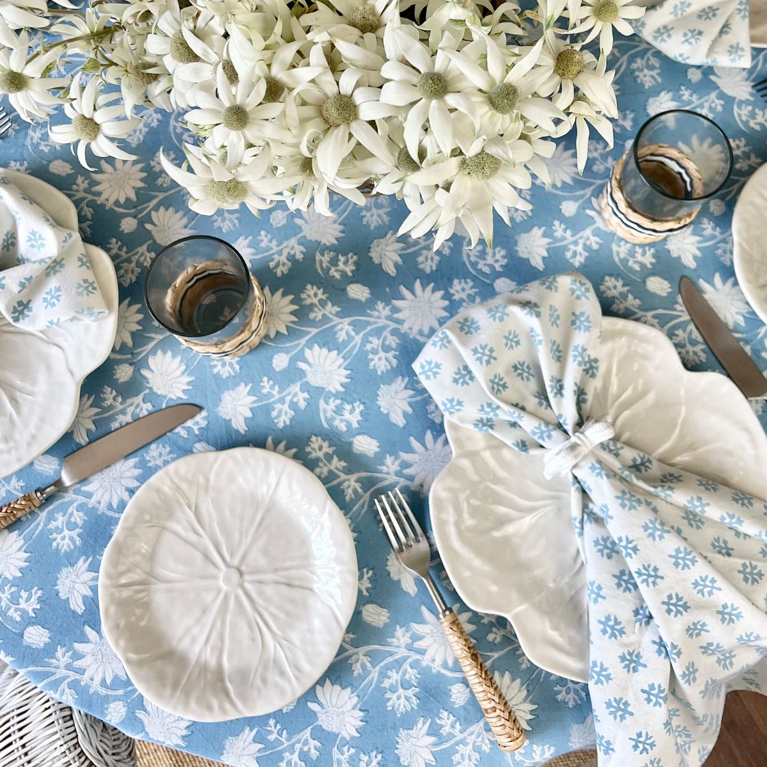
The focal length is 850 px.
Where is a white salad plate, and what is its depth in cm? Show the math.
Location: (227, 585)
Edges: (176, 714), (277, 456)
Size in the image = √((277 - 176)² + (714 - 456)²) = 277 px
True size ≈ 20.4 cm
Depth = focal length · true size / size in the image = 850 · 20.4 / 277 = 62.6 cm
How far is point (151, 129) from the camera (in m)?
0.717
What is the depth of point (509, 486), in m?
0.637
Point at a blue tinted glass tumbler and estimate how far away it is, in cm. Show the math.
Location: (666, 176)
Edges: (615, 232), (713, 122)
Size in the image = √((713 - 615)² + (232 - 122)²) = 147 px
True size ≈ 11.3 cm
Depth = focal length · true size / size in the image = 850 · 11.3 / 147 = 65.3 cm
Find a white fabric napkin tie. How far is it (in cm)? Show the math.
Location: (576, 448)
Edges: (543, 472), (610, 422)
Size in the image = √((610 - 543)² + (472 - 422)²) = 84 px
True size ≈ 5.9 cm
Depth = focal length · true size / size in the image = 850 · 5.9 / 84 = 59.7 cm
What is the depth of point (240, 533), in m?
0.640
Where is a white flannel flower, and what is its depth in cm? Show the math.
Location: (336, 116)
Edges: (314, 46), (346, 156)
Size in the image = √((346 - 314)² + (156 - 46)²) = 115 px
True size ≈ 6.4 cm
Depth = focal length · true size / size in the image = 850 · 6.4 / 115 = 47.3 cm
